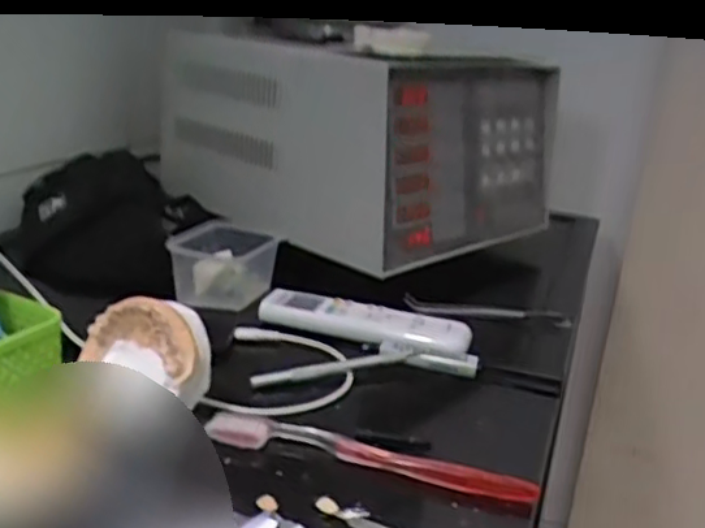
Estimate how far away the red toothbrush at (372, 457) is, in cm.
43.0
